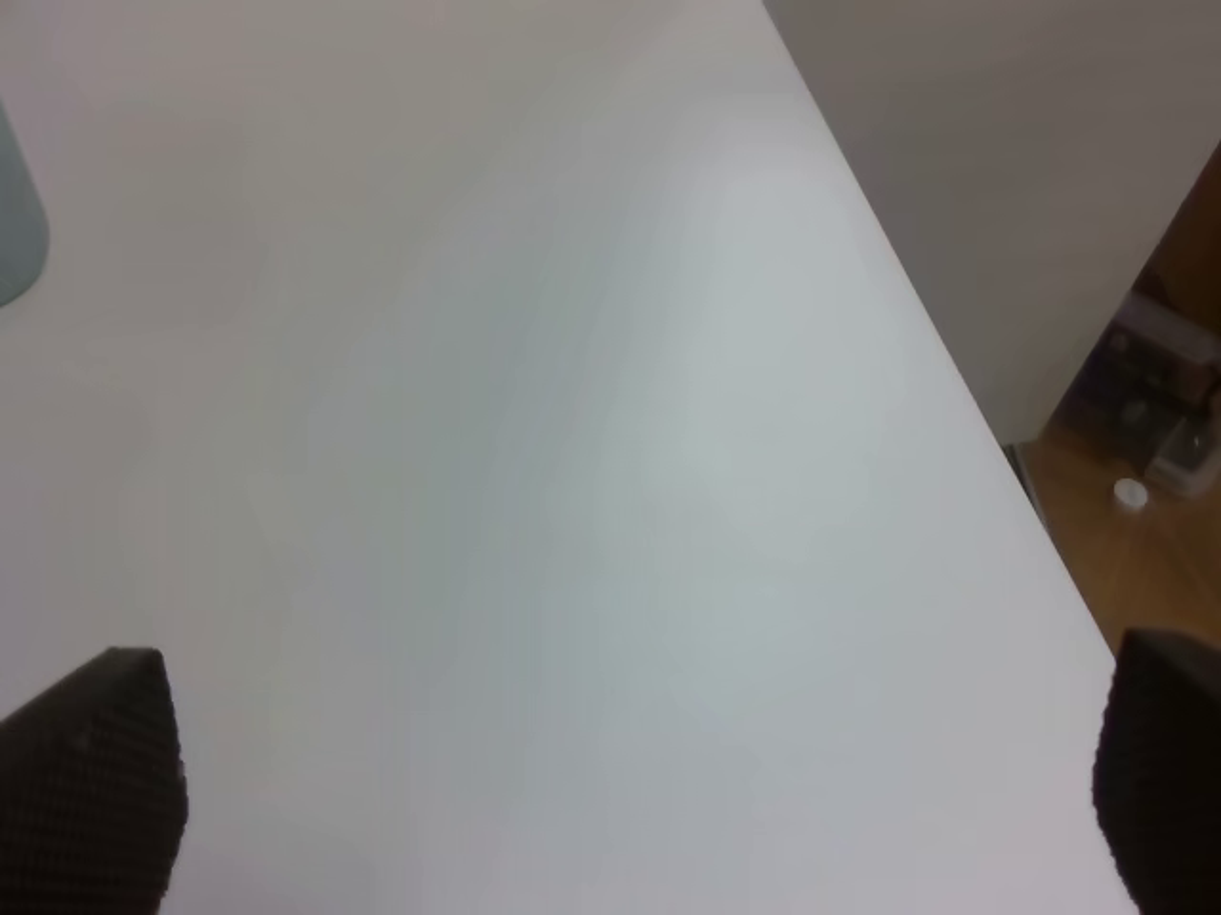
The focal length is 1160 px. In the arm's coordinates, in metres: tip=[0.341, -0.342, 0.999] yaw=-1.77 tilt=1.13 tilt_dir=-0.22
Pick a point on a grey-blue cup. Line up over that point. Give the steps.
Grey-blue cup: at (23, 220)
Where the gripper would land: below the picture
Offset right in the picture ≈ -0.209 m
Offset up in the picture ≈ 0.315 m
Picture right, in the arm's axes = (cos(yaw), sin(yaw)) = (cos(-1.77), sin(-1.77)) = (-0.198, -0.980)
Picture up, in the arm's axes = (-sin(yaw), cos(yaw)) = (0.980, -0.198)
Move = offset right × picture right + offset up × picture up = -0.209 × (-0.198, -0.980) + 0.315 × (0.980, -0.198) = (0.350, 0.142) m
Target = tip + move = (0.341, -0.342) + (0.350, 0.142) = (0.691, -0.200) m
Length of the move = √(0.350² + 0.142²) = 0.378 m
Lined up before moving (within 0.02 m)? 0.378 ≥ 0.02, so no
